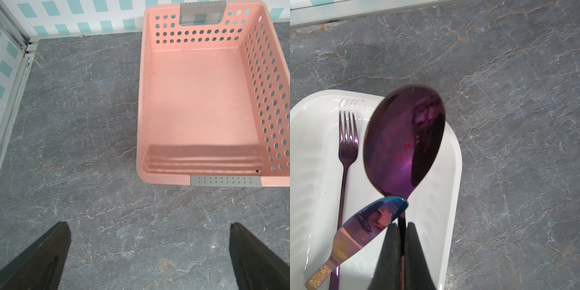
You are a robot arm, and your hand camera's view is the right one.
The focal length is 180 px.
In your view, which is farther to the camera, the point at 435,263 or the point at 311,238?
the point at 311,238

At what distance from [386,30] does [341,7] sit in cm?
8.3

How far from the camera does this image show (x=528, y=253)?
251 mm

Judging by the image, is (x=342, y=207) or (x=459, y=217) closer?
(x=342, y=207)

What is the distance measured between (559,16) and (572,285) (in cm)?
31.1

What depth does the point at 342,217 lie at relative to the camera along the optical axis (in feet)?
0.671

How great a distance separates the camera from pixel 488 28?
0.236 meters

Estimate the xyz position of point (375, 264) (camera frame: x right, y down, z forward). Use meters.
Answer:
(-0.073, 0.135, 0.214)

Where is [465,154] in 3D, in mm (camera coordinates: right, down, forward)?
(35, 10, 234)

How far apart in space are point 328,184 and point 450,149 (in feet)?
0.501

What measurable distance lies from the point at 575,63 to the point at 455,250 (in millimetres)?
264

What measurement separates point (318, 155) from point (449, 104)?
0.170 metres

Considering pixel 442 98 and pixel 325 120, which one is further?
pixel 442 98

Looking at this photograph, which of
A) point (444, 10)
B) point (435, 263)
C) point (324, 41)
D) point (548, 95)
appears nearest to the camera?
point (435, 263)

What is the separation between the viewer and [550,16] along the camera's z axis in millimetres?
250

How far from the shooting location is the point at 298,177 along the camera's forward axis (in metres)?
0.164

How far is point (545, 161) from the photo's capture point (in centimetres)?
25.2

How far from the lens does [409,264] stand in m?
0.068

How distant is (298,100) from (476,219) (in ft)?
0.858

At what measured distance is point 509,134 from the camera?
24.3 cm

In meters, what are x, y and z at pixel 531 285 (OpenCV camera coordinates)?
(0.113, 0.159, 0.252)

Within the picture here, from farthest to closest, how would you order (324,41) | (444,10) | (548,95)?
1. (548,95)
2. (444,10)
3. (324,41)

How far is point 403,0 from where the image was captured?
0.774 ft
